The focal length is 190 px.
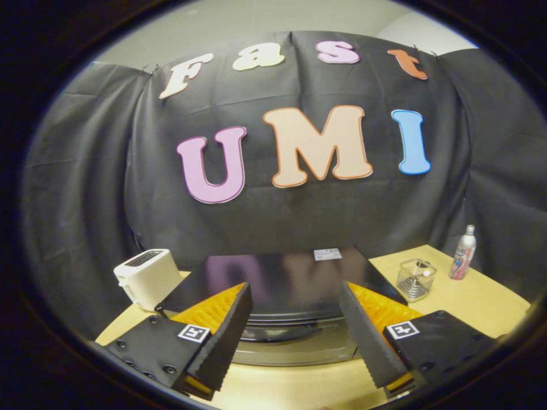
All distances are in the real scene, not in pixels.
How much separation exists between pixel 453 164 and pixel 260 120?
0.872 meters

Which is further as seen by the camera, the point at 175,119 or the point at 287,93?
the point at 175,119

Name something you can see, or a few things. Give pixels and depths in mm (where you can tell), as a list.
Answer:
- clear glass container [416,279]
- tan table [477,302]
- black toaster oven [277,285]: 250 mm
- small spray bottle [463,253]
- white toaster [149,278]: 408 mm

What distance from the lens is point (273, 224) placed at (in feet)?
2.207

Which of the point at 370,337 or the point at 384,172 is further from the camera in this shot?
the point at 384,172

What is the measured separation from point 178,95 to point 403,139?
1016 mm

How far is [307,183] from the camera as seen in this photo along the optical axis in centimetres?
61.9

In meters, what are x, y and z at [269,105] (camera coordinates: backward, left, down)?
(-0.590, 0.029, -0.417)

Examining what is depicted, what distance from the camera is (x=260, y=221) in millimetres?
679

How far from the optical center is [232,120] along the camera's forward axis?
624 mm

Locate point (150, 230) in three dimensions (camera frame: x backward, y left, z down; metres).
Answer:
(-0.759, 0.605, 0.130)

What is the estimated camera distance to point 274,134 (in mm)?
599

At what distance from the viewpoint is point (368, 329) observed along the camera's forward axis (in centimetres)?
6.4

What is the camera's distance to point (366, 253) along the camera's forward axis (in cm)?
64.3

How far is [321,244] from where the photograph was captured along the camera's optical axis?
2.163ft

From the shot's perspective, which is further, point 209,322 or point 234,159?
point 234,159

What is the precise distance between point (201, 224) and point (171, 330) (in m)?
0.712

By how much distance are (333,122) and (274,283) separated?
589 mm
